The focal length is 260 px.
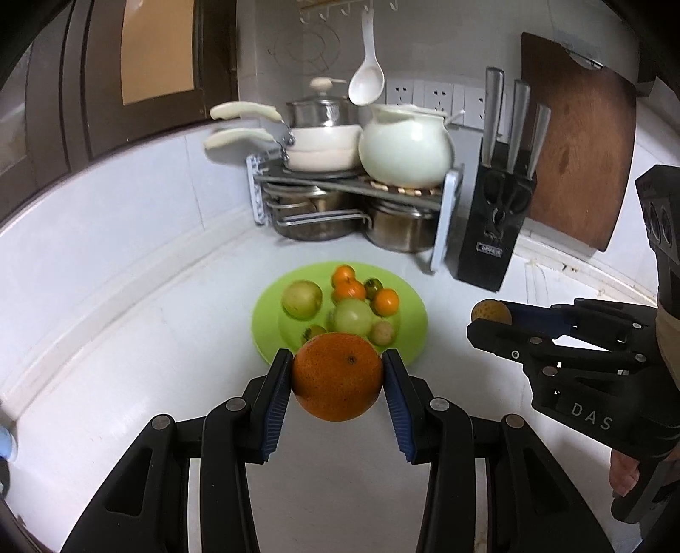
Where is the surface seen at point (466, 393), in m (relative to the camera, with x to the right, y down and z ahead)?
(0.141, 0.114, 0.243)

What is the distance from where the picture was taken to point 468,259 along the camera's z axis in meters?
0.374

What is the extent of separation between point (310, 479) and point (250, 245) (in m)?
0.433

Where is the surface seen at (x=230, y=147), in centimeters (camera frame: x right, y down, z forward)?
(-21.3, -28.2, 43.8)

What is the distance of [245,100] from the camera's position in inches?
17.84

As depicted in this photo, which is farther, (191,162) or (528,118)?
(191,162)

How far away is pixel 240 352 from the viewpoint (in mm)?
294

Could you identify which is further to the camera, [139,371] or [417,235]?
[417,235]

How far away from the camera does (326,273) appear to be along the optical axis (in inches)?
15.52

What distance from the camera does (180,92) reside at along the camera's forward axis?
336 millimetres

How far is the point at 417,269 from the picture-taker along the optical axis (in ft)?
1.398

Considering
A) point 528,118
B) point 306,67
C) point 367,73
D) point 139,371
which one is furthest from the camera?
point 306,67

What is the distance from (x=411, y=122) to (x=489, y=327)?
0.974 ft

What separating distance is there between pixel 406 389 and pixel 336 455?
164 millimetres

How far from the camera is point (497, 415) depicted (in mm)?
216

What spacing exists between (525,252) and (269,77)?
0.668 meters

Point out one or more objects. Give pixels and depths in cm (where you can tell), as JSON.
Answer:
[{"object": "white teapot", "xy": [406, 146], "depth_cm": 31.1}, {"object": "black knife block", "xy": [495, 224], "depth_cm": 32.4}, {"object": "pot rack", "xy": [340, 185], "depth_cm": 39.8}, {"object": "wooden cutting board", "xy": [578, 140]}, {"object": "green plate", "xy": [413, 336], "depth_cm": 29.0}]

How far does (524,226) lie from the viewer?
1.451ft
